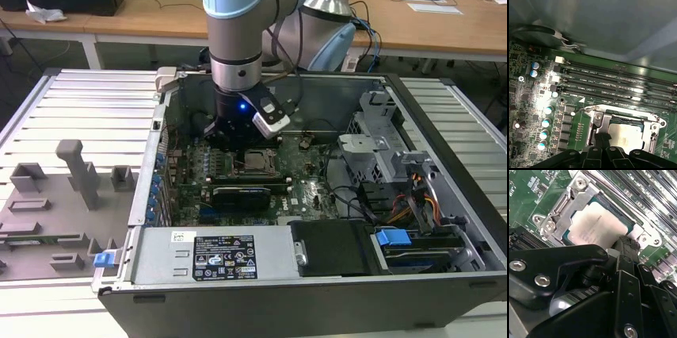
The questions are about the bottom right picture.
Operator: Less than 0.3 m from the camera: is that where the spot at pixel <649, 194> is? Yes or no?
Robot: yes
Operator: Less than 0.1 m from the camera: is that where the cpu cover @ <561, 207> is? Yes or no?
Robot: no
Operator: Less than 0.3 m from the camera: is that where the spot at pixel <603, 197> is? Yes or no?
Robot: yes
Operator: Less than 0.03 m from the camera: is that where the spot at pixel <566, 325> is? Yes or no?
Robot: no
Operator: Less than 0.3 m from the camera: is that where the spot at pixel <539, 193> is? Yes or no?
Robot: yes
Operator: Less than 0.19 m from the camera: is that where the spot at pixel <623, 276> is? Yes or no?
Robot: yes
